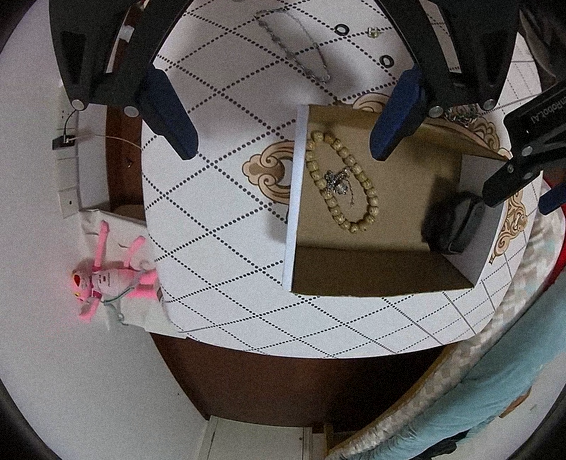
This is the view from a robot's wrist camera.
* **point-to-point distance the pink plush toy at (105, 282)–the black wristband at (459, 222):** 75.9 cm
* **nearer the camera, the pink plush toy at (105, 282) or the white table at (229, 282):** The white table
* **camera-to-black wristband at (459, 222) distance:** 14.0 cm
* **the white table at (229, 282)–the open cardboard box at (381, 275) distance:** 15.4 cm
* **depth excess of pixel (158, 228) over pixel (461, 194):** 6.5 cm
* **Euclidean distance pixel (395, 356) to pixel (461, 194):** 110.7 cm
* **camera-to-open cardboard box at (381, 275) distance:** 15.8 cm
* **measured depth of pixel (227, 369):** 96.0 cm
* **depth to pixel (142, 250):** 50.8 cm
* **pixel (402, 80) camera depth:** 6.5 cm
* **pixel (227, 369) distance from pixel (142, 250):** 86.2 cm
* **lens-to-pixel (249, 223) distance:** 20.0 cm
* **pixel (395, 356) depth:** 85.9 cm
